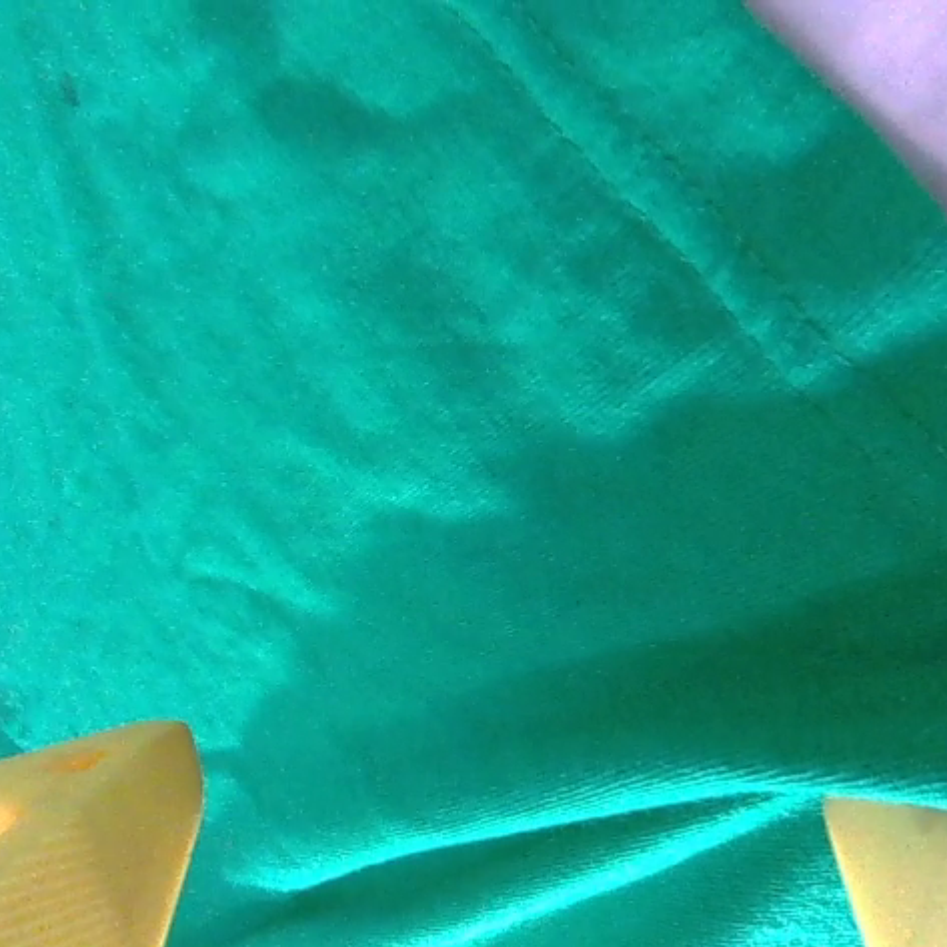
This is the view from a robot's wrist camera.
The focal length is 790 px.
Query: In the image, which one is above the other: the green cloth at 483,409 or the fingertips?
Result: the green cloth at 483,409
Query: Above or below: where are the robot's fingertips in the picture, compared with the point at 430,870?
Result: above
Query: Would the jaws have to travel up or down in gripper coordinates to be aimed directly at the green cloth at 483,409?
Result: up
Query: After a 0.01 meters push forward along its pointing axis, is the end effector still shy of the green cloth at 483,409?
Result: yes
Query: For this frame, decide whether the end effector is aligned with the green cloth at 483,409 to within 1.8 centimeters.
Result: no
